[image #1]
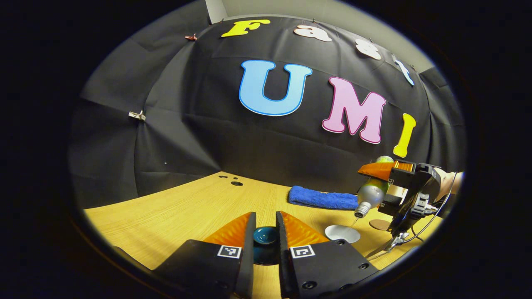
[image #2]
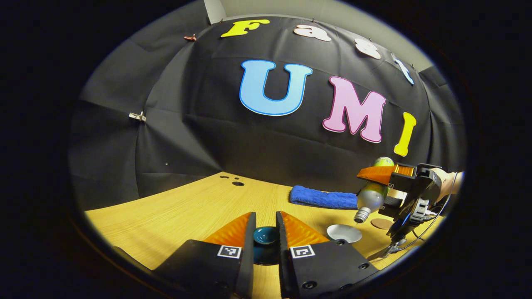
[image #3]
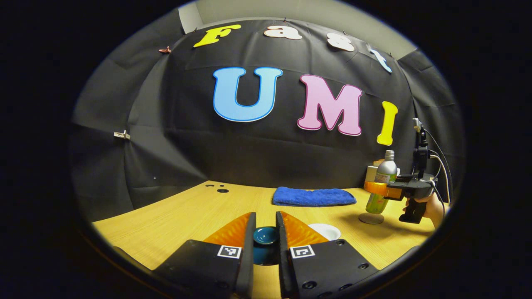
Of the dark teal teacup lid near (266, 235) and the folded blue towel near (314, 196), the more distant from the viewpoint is the folded blue towel.
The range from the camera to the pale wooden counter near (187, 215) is 27.4 cm.
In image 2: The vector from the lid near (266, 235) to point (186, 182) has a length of 67.8 cm.
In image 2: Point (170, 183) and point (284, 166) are 60.1 cm apart.
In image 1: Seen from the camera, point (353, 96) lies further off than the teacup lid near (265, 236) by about 39.8 cm.
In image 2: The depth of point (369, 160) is 55.2 cm.
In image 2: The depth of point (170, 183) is 55.4 cm.
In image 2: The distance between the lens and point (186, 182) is 61.8 cm.
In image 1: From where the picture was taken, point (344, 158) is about 57.3 cm away.
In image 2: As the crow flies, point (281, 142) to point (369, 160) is 50.0 cm.
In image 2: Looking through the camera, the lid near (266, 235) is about 10.1 cm away.
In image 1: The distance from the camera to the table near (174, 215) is 20.0 cm.
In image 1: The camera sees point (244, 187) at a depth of 52.5 cm.
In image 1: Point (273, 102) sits 54.6 cm from the camera.
